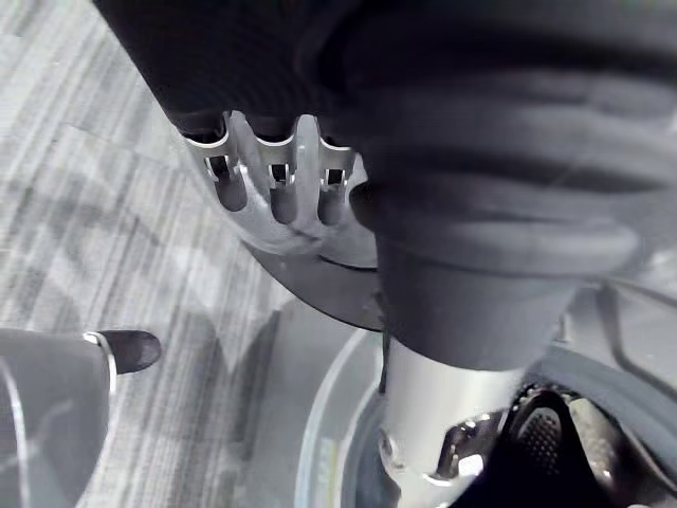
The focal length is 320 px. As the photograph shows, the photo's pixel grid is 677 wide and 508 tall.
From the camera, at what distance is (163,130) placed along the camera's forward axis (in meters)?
0.629

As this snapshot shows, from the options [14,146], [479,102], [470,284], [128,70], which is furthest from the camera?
[128,70]

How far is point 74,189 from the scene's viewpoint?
1.722 feet

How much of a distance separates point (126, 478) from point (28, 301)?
11.69 inches

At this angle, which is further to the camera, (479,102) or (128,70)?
(128,70)

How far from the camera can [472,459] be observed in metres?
0.166

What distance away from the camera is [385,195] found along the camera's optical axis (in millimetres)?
71

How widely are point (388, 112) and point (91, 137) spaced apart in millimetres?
704

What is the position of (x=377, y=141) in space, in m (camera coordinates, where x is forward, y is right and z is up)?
(0.064, 0.006, 0.025)

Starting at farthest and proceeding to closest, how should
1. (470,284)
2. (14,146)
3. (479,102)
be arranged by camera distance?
(14,146) > (470,284) > (479,102)

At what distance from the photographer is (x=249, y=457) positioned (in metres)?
0.568

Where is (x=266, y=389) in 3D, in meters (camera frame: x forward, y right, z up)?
(0.615, -0.157, -0.242)

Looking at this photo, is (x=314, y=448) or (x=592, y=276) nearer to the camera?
(x=592, y=276)

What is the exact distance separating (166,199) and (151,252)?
107mm

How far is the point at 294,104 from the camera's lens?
0.068 metres

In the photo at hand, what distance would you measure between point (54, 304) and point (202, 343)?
219mm

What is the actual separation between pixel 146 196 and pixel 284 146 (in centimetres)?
54.0

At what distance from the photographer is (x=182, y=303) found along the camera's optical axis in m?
0.574

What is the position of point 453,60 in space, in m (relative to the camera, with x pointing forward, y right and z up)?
(0.050, 0.017, 0.032)

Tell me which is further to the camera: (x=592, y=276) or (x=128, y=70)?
(x=128, y=70)

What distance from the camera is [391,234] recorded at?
7.4 centimetres

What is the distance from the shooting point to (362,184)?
0.273 ft

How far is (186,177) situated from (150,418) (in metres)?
0.434
